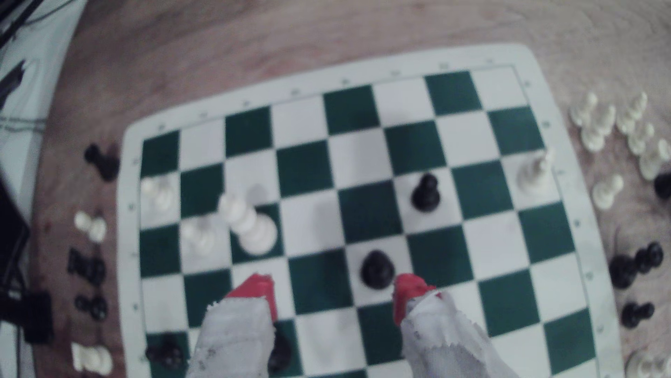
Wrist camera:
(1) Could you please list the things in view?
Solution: A green and white chessboard, black and white chess pieces, a wooden surface, and a gripper with red tips are in view.
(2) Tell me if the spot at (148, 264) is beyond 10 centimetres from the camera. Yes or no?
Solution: yes
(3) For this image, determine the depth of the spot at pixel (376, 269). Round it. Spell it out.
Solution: twenty-four centimetres
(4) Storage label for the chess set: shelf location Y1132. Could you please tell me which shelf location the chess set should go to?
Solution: The chess set should go to shelf location Y1132.
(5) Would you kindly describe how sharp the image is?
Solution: The image is rather blurry, with soft edges on the pieces.
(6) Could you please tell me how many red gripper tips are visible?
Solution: Two red tips.
